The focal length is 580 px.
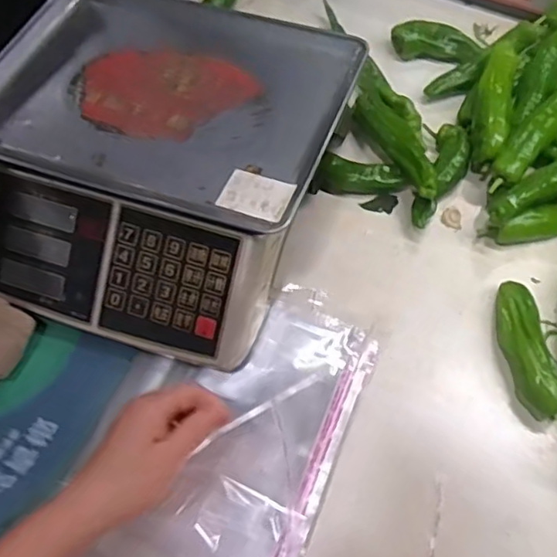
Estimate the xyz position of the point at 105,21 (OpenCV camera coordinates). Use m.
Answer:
(-0.170, -0.261, 0.620)

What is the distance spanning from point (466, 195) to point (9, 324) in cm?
45.5

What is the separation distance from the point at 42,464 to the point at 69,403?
0.055 meters

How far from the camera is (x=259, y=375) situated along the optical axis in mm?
543

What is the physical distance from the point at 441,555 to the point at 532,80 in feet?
1.578

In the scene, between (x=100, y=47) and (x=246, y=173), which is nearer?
(x=246, y=173)

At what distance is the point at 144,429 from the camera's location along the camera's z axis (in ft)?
1.366

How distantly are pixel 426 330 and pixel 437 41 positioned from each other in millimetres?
359

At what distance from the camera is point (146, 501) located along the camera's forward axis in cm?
41.9

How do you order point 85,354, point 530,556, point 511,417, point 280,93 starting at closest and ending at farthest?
point 530,556, point 511,417, point 280,93, point 85,354

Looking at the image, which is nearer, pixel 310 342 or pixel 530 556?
pixel 530 556

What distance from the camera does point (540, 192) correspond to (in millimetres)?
527

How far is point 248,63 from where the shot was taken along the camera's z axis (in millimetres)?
573

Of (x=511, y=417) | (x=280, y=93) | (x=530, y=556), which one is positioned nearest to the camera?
(x=530, y=556)

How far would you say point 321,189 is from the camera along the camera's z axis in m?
0.620

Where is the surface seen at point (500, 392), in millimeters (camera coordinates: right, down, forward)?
(202, 103, 505)

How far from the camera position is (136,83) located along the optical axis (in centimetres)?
57.5

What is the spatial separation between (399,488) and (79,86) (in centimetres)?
47.0

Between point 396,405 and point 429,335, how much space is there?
0.245 ft

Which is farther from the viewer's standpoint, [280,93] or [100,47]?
[100,47]

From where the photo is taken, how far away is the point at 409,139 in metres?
0.583

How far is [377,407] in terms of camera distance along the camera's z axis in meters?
0.517

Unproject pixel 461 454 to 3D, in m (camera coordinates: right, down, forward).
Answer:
(0.158, 0.150, 0.485)
